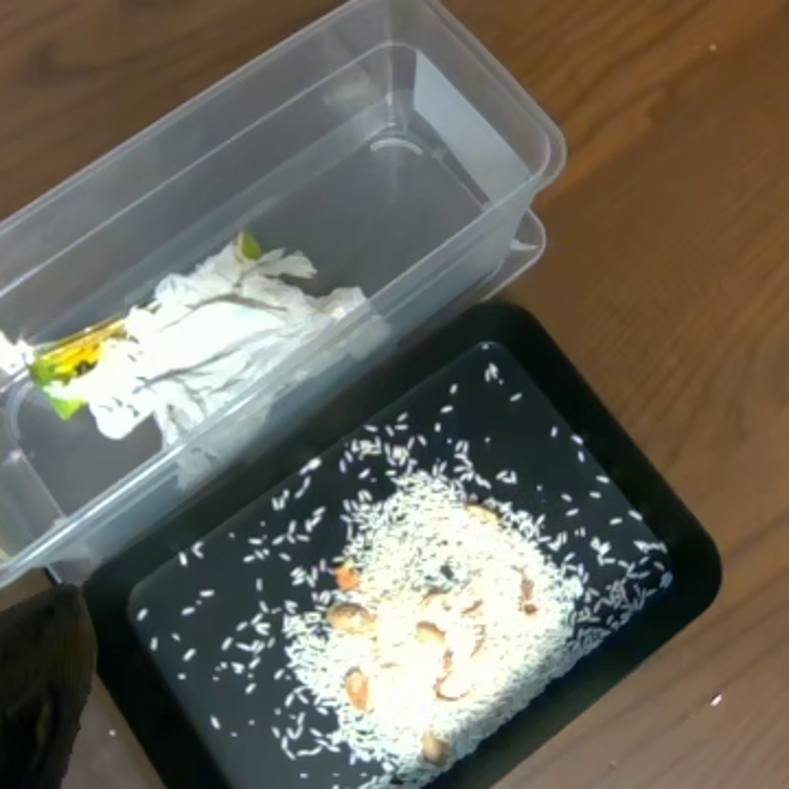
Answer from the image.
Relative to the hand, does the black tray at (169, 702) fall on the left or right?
Left
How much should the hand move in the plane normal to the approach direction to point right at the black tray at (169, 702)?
Left by 13.5 cm and down by 22.1 cm
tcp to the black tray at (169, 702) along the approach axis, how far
18.8 cm
